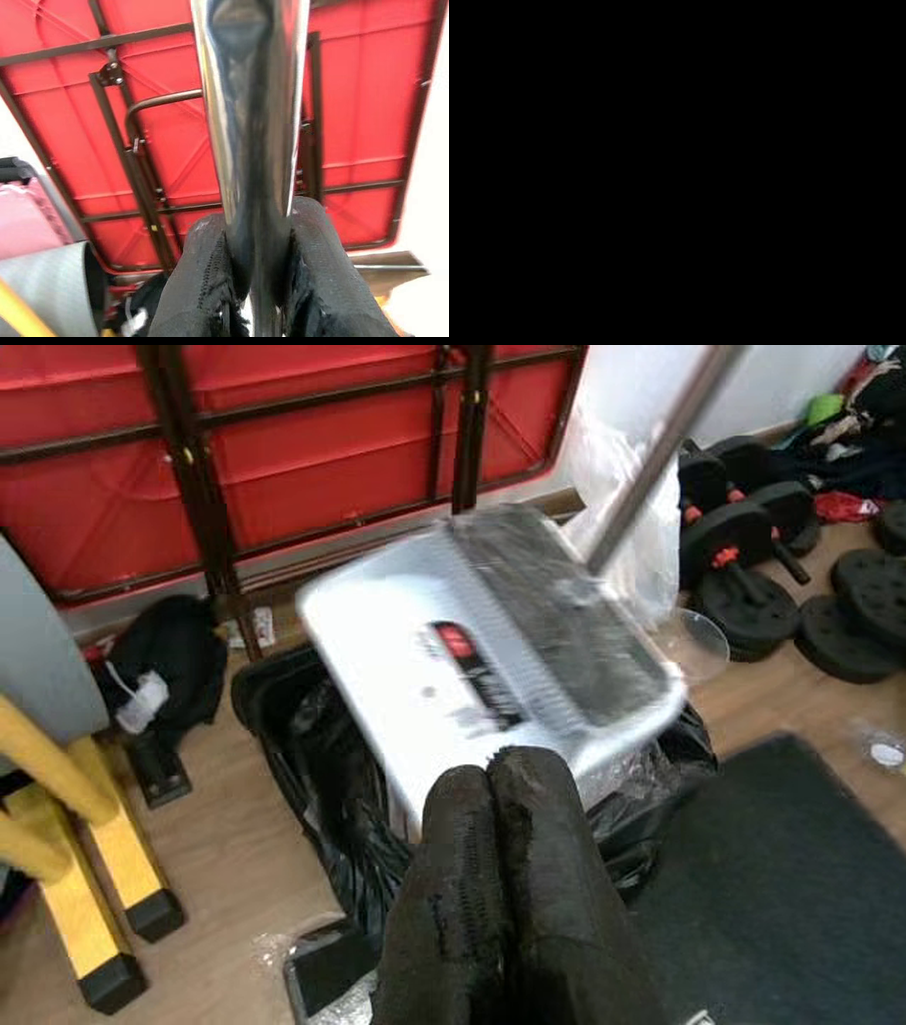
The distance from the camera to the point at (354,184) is 71 cm.
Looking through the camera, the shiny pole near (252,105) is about 7 cm away.
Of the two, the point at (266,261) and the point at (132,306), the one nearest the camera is the point at (266,261).
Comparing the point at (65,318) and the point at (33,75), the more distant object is the point at (65,318).
